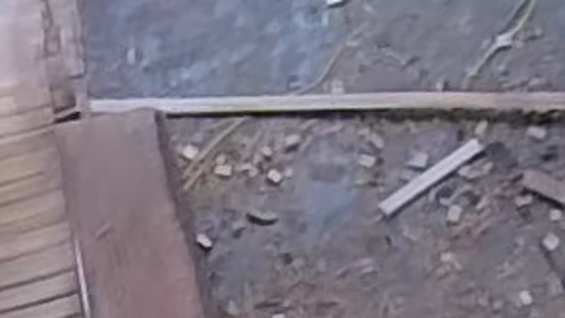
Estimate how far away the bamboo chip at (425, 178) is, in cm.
67.1
